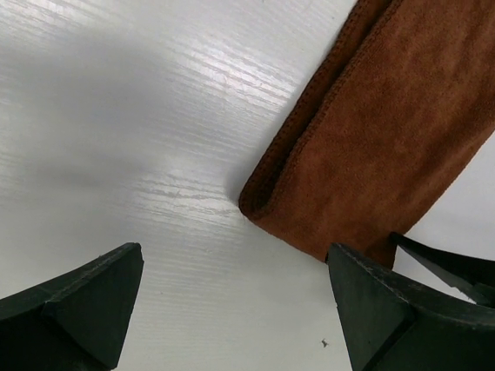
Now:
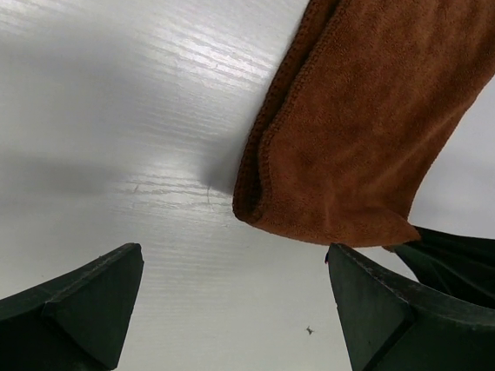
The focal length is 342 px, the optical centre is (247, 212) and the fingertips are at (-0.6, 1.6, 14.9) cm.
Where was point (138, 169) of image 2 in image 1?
[151, 170]
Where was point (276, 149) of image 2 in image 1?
[305, 157]
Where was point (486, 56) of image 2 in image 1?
out of view
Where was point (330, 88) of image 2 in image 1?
[359, 102]
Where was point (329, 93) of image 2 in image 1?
[358, 107]
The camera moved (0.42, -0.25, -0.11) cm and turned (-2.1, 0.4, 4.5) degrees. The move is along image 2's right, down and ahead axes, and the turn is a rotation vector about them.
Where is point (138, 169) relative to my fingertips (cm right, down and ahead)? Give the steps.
Match in image 1: (151, 170)
Lens distortion: small
With the camera's turn undone = (151, 170) rotated by (2.1, -0.4, -4.5) degrees = (144, 165)
Shift in x = 144 − 138 = 6 px, too small to triangulate
Estimated depth ≈ 18.2 cm
Right of the camera = (x − centre x) × depth ÷ focal length = (138 − 247) × 18.2 ÷ 342 = -5.8 cm
Down from the camera = (y − centre y) × depth ÷ focal length = (169 − 212) × 18.2 ÷ 342 = -2.3 cm
Offset = (right, down, depth) − fingertips = (-5.8, -2.3, 18.2) − (-0.6, 1.6, 14.9) = (-5.2, -3.9, 3.3) cm
Between the fingers? no
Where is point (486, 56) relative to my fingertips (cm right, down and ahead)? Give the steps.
Match in image 1: out of view, so can't triangulate
Estimated depth ≈ 25.7 cm
Right of the camera ≈ 18.2 cm
Down from the camera ≈ -12.0 cm
Offset = (right, down, depth) − fingertips = (18.2, -12.0, 25.7) − (-0.6, 1.6, 14.9) = (18.8, -13.6, 10.8) cm
Between the fingers? no
